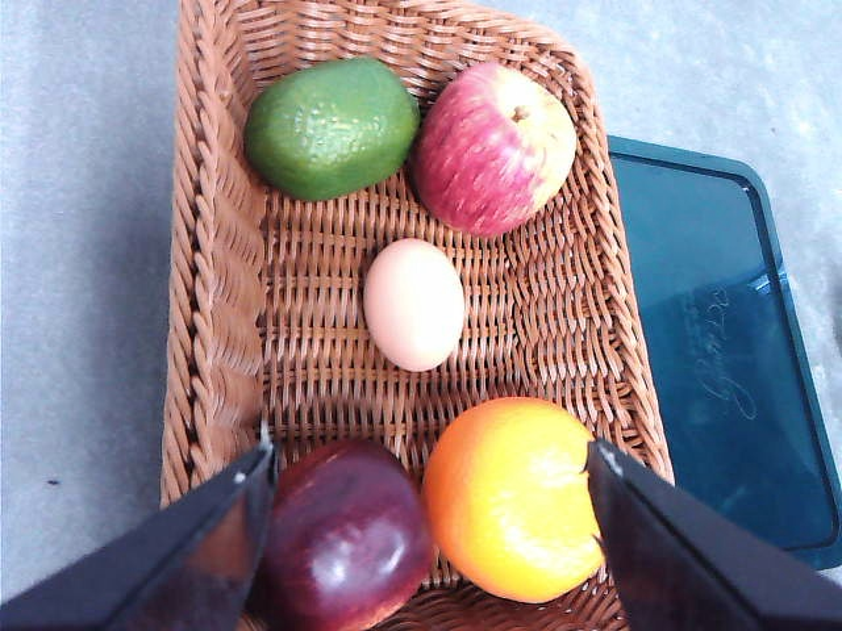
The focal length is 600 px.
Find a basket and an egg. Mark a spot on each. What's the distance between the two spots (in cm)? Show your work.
Basket: pixel (217, 263), depth ≈ 21.0 cm
Egg: pixel (415, 305), depth ≈ 25.1 cm
Offset across the image ≈ 6.9 cm
Depth offset = 25.1 - 21.0 = 4.1 cm
Distance = √(offset across the image² + depth offset²) = √(6.9² + 4.1²) = 8.0 cm
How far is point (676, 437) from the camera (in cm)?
34.8
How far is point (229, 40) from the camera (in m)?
0.249
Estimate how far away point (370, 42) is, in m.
0.291
